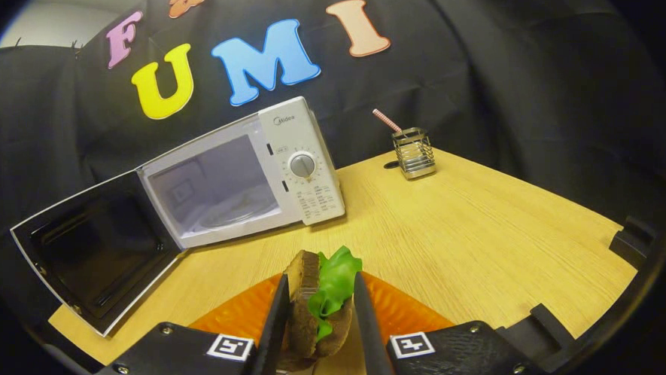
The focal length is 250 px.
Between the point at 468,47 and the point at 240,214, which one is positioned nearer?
the point at 240,214

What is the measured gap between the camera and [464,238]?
27.4 centimetres

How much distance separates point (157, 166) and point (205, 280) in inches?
11.08

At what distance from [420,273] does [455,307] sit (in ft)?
0.235

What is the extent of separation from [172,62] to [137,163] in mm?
527

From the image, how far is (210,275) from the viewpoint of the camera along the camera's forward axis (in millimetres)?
385

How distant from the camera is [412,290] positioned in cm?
22.4

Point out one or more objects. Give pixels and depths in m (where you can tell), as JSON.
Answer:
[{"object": "sandwich", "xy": [320, 305]}, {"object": "orange plate", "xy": [402, 309], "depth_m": 0.098}, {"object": "microwave", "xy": [244, 173], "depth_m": 0.489}]

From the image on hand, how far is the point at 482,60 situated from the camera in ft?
2.046

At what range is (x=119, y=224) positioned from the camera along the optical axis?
332mm

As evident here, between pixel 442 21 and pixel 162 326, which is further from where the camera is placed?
pixel 442 21

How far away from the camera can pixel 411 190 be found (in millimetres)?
476

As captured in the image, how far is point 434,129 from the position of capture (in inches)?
31.29

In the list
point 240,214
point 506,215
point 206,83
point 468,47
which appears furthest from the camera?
point 206,83

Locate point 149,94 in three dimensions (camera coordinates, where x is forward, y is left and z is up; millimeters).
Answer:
(751, 768, 442)

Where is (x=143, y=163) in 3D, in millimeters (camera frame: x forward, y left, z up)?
(832, 817, 113)

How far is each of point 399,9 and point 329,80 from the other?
1.501 ft

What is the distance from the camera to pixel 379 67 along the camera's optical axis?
0.772 meters
